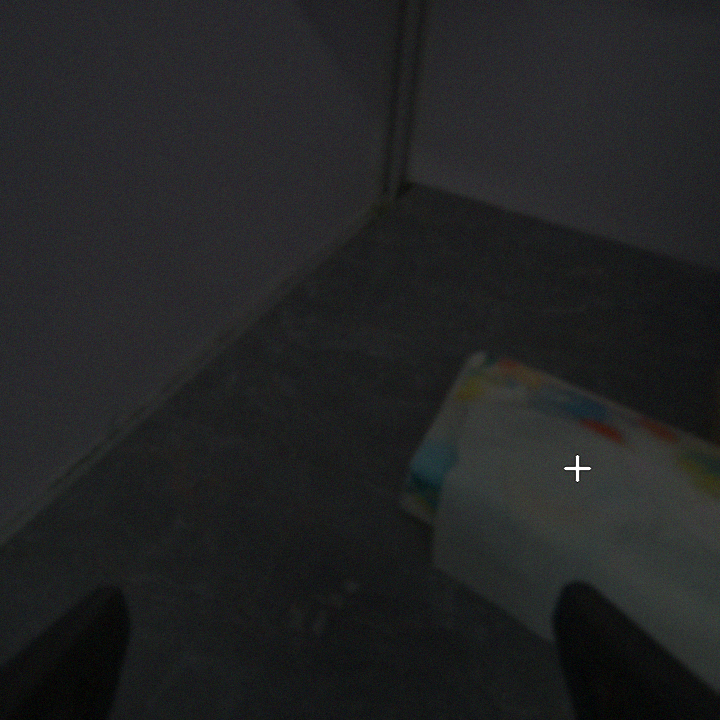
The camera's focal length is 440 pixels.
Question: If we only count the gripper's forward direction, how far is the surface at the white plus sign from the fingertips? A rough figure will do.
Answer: About 8 centimetres.

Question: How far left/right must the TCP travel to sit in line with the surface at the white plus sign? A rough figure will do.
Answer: Estimate: 10 centimetres right.

